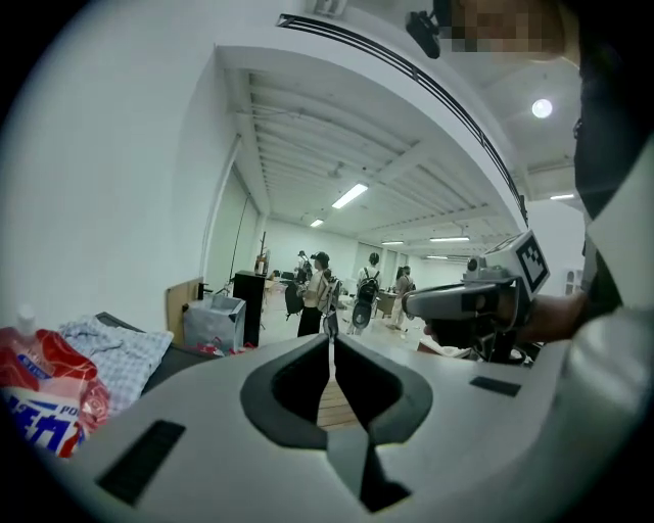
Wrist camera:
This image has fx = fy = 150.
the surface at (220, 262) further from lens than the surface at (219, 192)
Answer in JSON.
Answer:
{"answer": true}
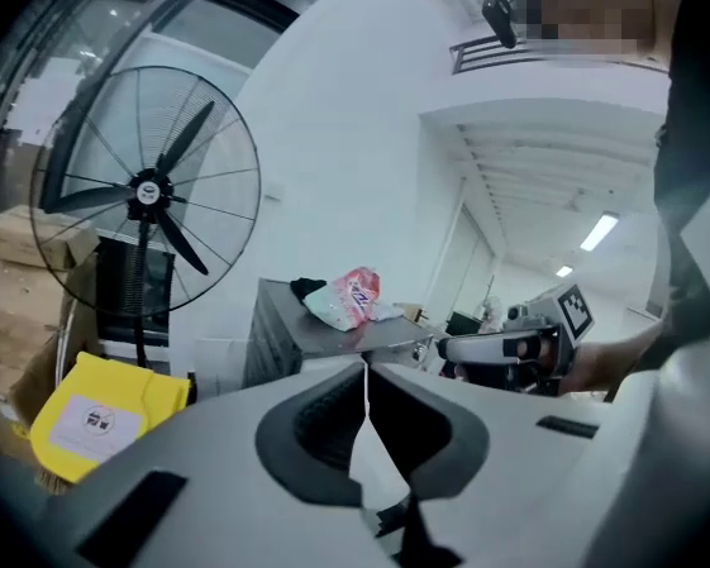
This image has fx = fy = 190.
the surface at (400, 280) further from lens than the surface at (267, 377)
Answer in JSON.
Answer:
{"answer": true}
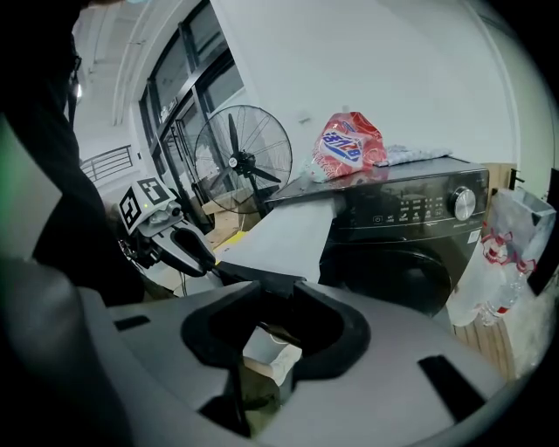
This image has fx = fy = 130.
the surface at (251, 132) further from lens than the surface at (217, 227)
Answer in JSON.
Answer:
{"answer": false}
